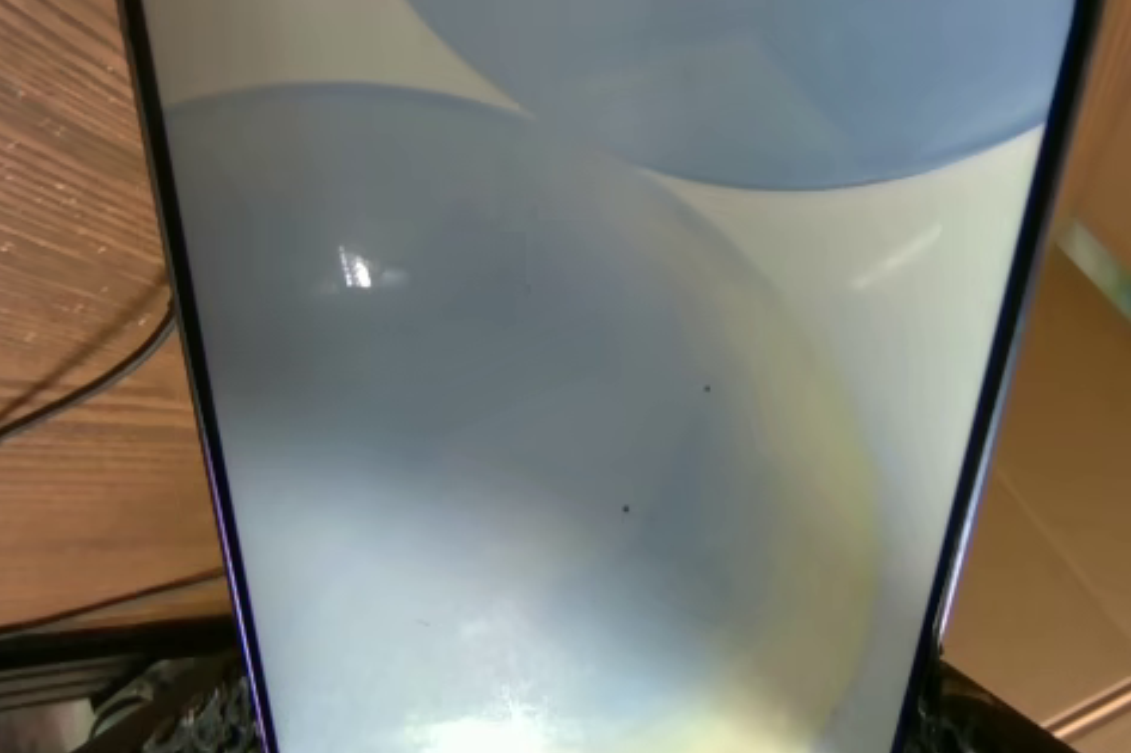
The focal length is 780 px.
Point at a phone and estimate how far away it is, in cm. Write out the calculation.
Location: (603, 235)
Endpoints: (202, 418), (993, 418)
Size in pixels = 993 - 202 = 791 px
Real size ≈ 7.5 cm
Distance = focal length * real size / size in pixels = 780 * 7.5 / 791 = 7.4 cm
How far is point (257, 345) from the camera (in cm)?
7.1
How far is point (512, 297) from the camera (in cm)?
7.0
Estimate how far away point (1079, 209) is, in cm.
80.7
